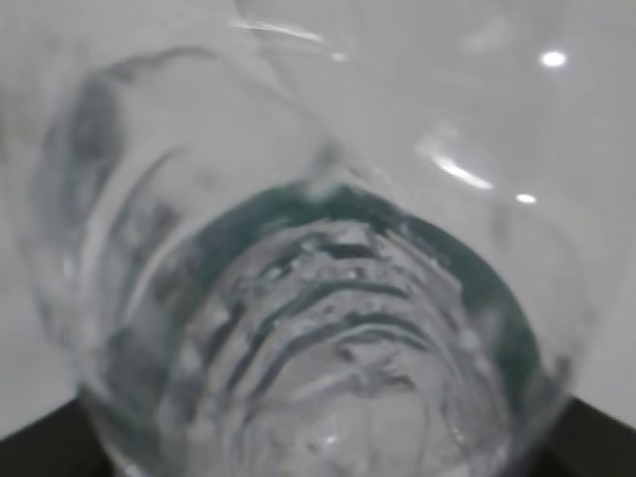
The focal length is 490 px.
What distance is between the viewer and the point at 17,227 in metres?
0.25

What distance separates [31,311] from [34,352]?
0.065 ft

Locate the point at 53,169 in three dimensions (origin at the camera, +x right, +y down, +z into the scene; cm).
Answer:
(-14.4, -2.7, 26.4)

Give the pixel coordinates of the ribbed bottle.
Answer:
[329,297]

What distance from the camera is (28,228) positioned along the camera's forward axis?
25.4 cm

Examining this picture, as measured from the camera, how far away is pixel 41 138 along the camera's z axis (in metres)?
0.27

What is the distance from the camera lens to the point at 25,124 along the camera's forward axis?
10.42 inches

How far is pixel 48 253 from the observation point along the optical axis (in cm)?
25.3

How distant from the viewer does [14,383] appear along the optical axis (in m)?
0.22

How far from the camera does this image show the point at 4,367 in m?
0.22

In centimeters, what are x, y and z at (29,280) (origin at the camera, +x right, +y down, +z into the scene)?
(-14.4, 3.0, 24.3)

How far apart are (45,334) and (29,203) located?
7.0 centimetres

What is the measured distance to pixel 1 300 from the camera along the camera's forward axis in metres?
0.23
